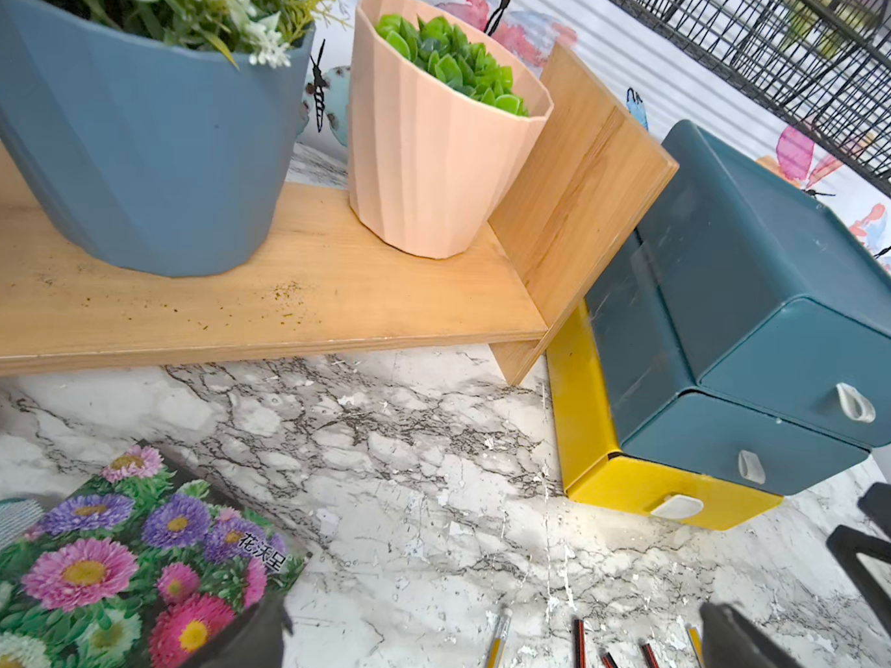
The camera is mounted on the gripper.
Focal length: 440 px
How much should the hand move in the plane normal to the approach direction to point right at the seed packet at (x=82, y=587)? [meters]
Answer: left: 0.184 meters, down: 0.080 meters
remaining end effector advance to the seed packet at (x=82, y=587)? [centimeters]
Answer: 7.4 centimeters
